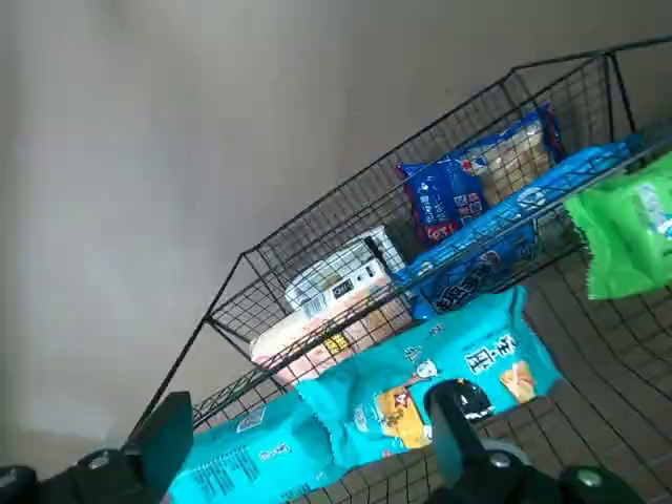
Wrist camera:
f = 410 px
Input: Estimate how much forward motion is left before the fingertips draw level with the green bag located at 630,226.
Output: 2.1 centimetres
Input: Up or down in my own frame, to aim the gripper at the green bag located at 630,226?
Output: up
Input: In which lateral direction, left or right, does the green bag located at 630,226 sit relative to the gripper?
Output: right
